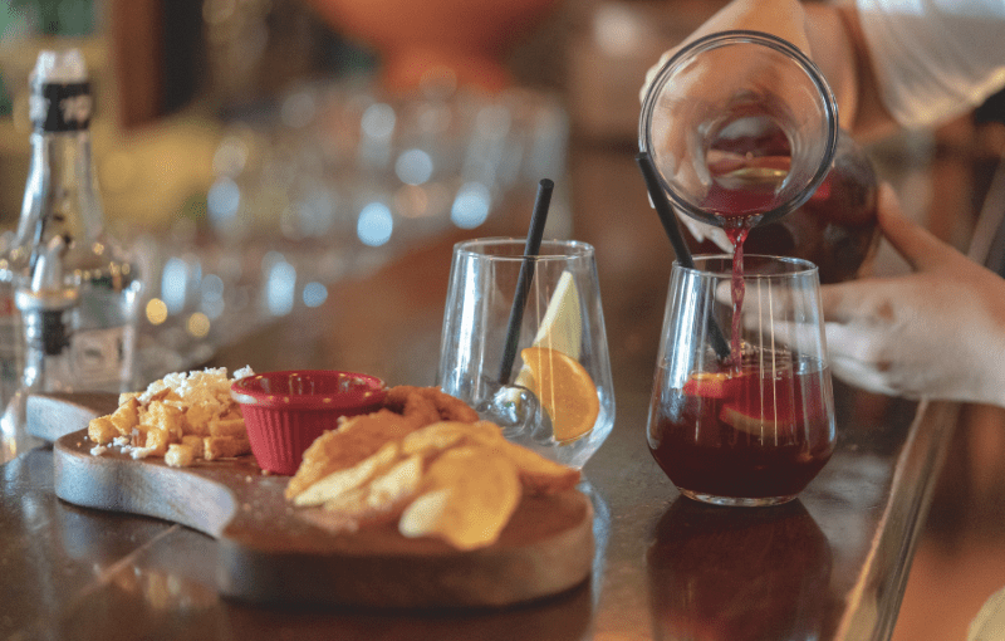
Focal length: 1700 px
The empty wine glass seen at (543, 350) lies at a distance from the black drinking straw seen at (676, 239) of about 3 inches.
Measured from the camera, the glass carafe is 33 inches away.
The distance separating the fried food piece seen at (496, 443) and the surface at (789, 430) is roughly 6 inches.
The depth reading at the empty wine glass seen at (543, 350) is 31 inches.
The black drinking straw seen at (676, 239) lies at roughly 31 inches from the camera.
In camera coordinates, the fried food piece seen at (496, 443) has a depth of 27 inches.
